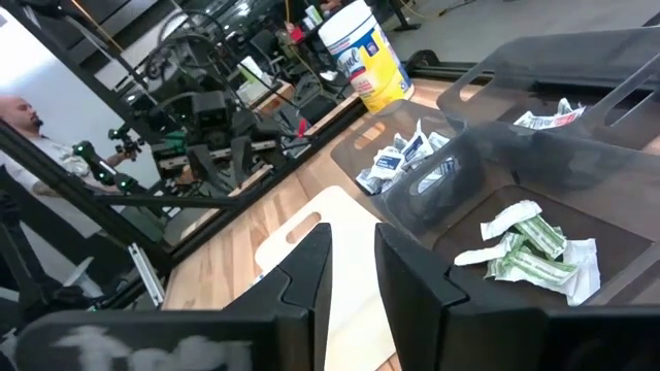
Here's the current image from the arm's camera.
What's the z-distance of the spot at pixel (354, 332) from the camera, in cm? 27.8cm
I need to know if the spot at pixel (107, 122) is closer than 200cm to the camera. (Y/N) N
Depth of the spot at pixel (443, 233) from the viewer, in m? 0.370m
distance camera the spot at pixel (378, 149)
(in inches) 20.6in
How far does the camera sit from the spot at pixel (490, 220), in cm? 34.5cm
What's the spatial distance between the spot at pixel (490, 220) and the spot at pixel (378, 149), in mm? 218mm
